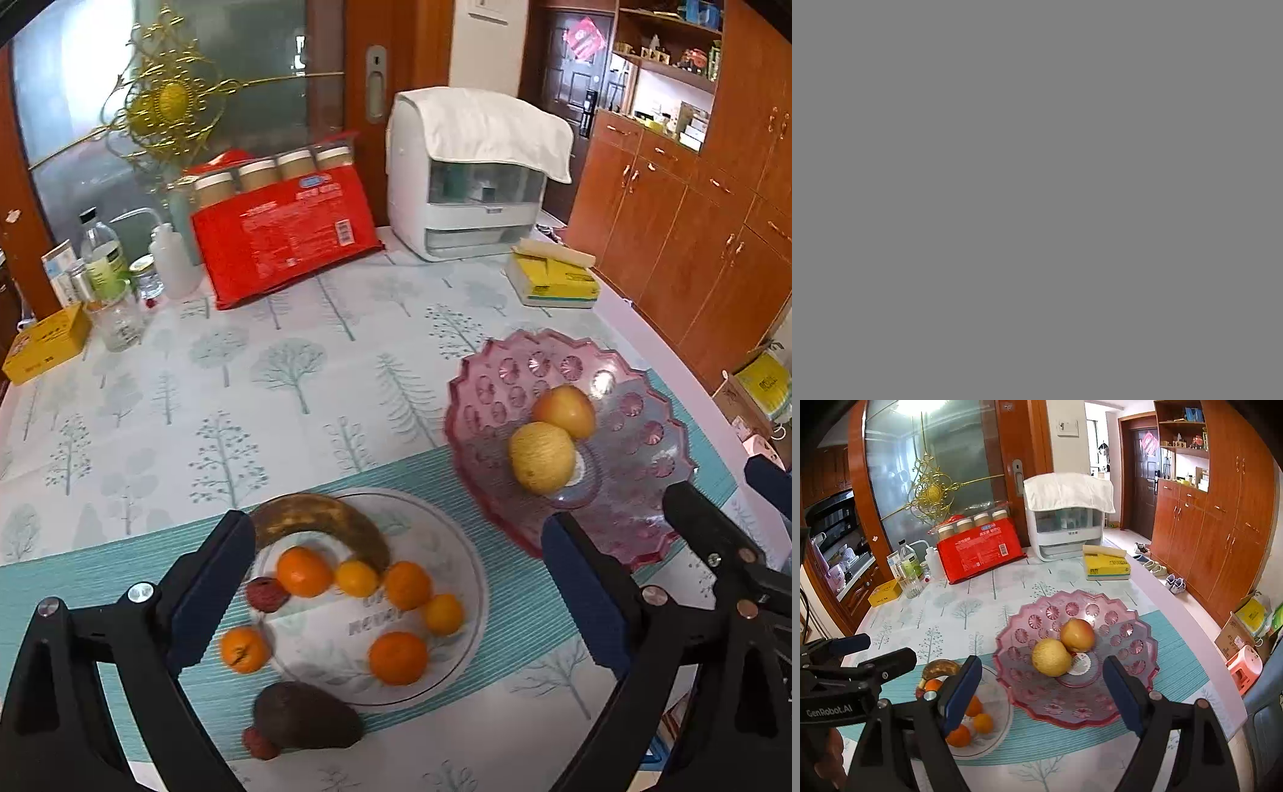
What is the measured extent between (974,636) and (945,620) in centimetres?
12.5

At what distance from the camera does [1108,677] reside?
0.101 metres

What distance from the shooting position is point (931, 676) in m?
0.308

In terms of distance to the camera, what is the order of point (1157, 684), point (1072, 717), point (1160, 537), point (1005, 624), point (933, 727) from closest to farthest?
1. point (933, 727)
2. point (1072, 717)
3. point (1157, 684)
4. point (1005, 624)
5. point (1160, 537)

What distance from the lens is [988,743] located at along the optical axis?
0.219m

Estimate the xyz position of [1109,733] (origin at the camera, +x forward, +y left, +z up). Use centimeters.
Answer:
(21.6, -10.8, -21.5)

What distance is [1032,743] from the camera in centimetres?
22.0

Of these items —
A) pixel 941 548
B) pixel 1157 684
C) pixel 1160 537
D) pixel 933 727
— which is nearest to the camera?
pixel 933 727

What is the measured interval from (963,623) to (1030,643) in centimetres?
20.8

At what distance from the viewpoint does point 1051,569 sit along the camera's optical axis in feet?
1.996

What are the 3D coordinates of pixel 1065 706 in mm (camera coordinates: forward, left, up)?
(236, -35, -163)

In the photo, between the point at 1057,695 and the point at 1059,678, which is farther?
the point at 1059,678

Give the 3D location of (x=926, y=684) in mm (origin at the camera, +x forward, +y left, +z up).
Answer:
(275, 224, -168)

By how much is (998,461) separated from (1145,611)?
733mm

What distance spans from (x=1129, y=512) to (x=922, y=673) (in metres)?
3.561

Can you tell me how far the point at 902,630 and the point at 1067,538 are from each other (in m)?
0.608

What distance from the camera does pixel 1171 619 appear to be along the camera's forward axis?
0.383 m

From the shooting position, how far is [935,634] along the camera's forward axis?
425 millimetres

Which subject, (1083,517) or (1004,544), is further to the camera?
(1004,544)

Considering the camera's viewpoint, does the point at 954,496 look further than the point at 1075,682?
Yes

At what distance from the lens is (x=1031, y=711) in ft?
0.675

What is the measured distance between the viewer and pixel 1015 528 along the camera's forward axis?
0.645 m

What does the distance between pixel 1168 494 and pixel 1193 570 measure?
2.824 feet
